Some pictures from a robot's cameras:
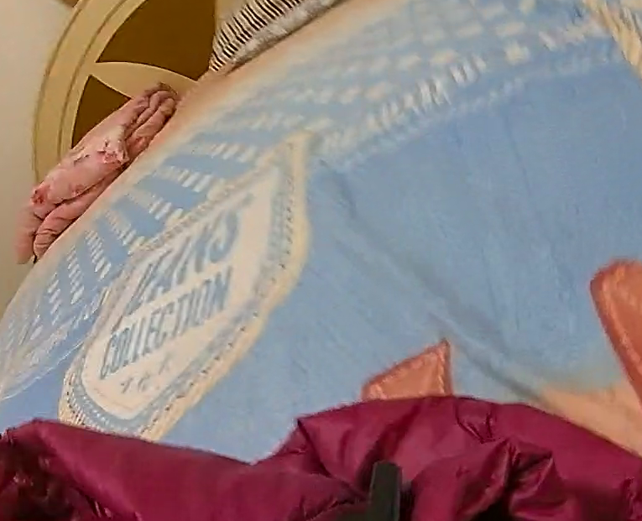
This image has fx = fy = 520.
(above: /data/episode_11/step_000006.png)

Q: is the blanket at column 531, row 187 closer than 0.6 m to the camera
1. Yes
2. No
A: 1
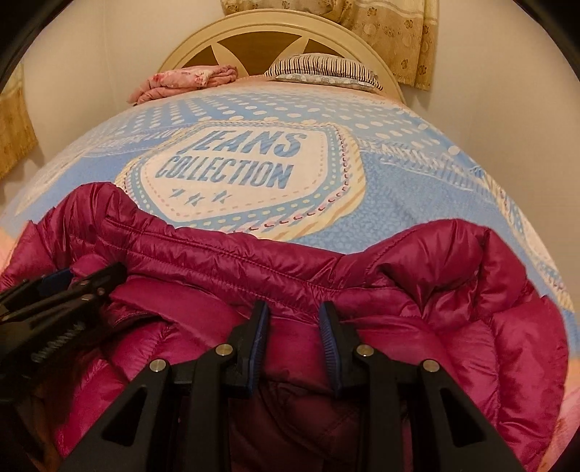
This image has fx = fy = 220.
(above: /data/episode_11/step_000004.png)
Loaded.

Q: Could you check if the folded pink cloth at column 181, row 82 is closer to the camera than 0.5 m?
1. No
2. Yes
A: 1
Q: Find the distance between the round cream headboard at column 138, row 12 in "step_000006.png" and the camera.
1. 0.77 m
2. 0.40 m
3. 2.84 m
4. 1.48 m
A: 4
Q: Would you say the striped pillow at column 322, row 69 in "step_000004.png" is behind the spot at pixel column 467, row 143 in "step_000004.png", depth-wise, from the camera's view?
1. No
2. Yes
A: 1
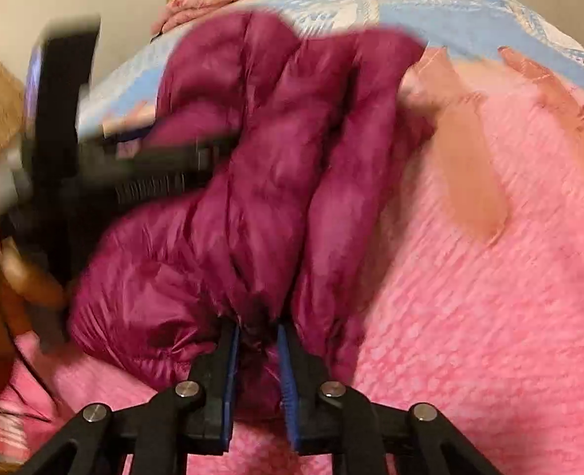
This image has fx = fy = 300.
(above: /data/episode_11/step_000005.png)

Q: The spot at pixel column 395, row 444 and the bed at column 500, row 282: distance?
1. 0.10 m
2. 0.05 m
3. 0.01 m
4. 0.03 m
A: 1
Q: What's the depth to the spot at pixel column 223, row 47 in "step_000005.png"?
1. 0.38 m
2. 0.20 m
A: 2
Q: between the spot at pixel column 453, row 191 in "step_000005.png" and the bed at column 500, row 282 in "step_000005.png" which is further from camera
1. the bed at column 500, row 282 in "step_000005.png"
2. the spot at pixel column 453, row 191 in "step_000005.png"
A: 2
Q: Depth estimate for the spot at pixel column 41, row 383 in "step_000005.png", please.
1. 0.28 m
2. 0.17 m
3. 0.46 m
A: 2
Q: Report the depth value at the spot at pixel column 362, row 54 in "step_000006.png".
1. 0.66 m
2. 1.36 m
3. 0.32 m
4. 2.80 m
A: 1
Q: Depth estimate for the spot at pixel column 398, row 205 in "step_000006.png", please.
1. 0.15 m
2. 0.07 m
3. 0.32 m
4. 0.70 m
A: 3
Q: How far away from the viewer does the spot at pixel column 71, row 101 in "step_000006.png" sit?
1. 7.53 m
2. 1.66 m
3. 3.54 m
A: 2
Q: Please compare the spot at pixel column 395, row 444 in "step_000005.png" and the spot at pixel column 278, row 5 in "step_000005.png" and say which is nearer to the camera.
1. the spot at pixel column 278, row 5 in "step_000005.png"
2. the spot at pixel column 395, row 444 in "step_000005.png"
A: 2
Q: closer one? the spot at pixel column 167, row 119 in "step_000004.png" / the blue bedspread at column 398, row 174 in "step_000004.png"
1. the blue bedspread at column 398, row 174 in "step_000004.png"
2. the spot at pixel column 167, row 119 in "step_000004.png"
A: 1
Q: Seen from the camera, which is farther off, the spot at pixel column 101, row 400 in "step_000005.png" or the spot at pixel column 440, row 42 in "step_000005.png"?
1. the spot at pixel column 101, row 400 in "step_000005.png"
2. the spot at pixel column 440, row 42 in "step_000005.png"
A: 2
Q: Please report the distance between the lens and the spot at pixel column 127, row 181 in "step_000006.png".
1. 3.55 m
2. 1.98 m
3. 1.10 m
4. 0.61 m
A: 3
